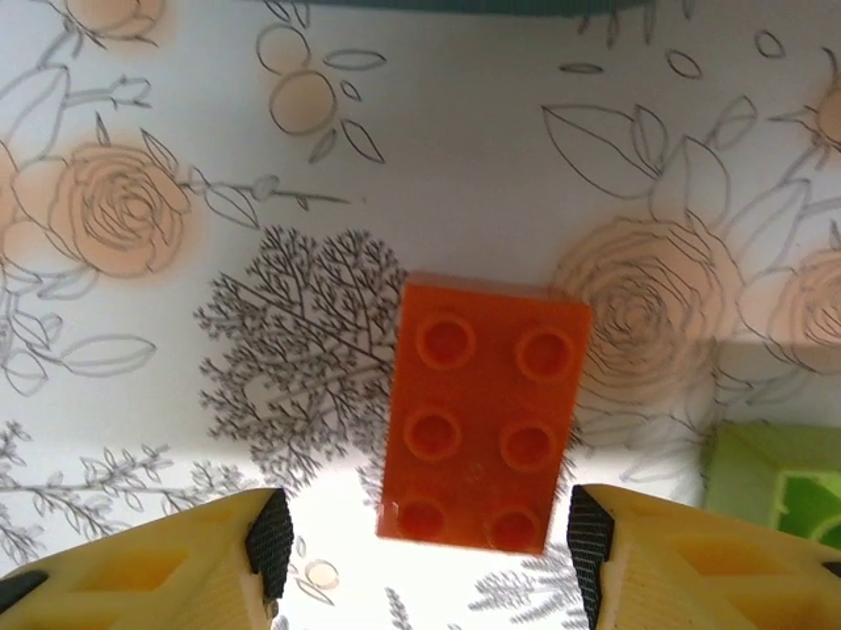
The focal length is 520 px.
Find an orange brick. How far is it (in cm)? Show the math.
Pixel: (484, 427)
Opposite edges: (391, 404), (570, 429)
Size in pixels = √((570 - 391)² + (429 - 404)²) = 181 px
Real size ≈ 3.1 cm
Depth = focal length × real size / size in pixels = 520 × 3.1 / 181 = 8.9 cm
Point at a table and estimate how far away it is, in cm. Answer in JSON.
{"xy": [197, 105], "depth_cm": 9.7}
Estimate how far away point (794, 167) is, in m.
0.097
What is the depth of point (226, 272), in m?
0.103
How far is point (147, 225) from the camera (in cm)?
10.2
